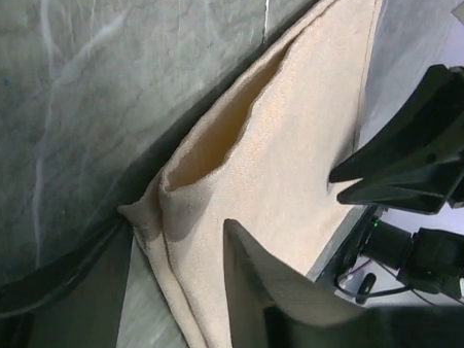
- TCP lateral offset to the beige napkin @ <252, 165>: Right 37 mm
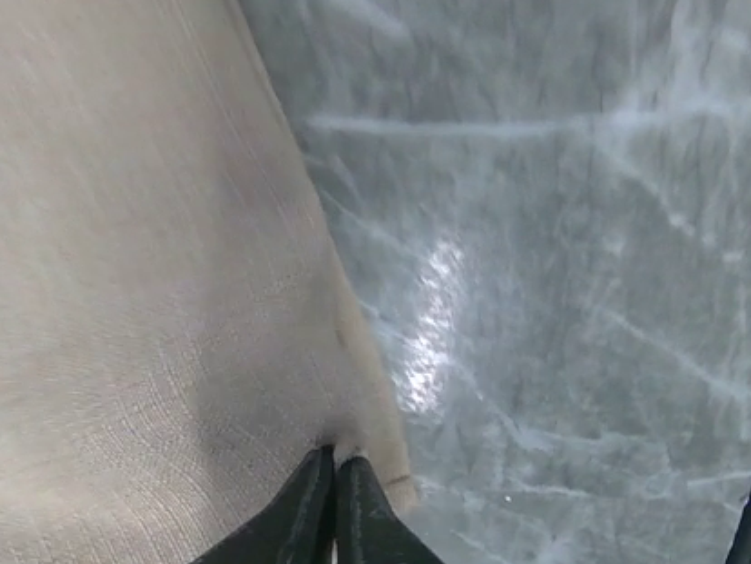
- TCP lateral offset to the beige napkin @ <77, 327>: Left 52 mm
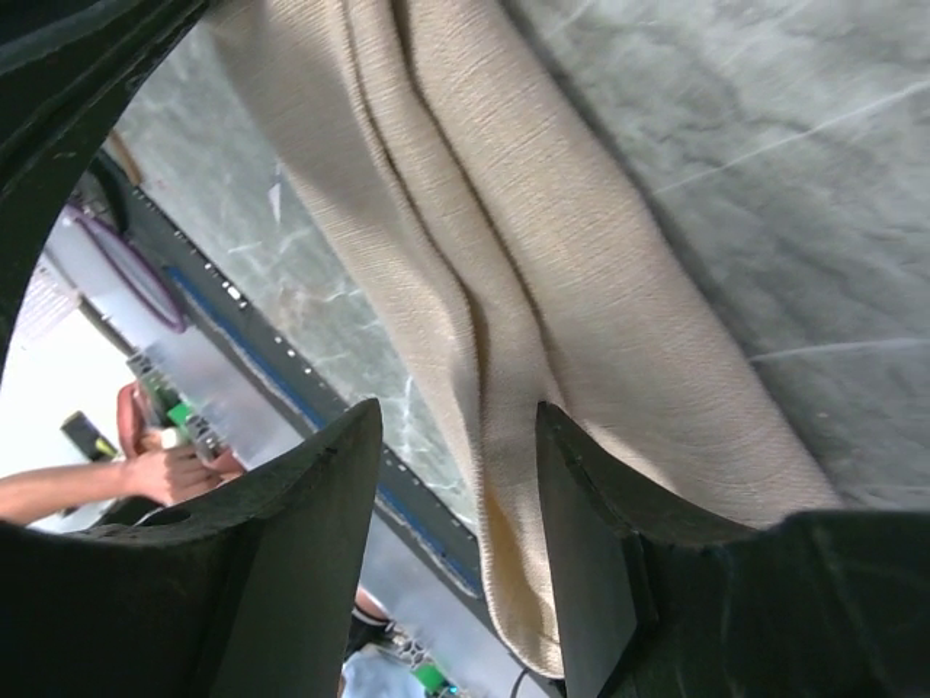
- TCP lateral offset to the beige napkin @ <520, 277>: Right 16 mm
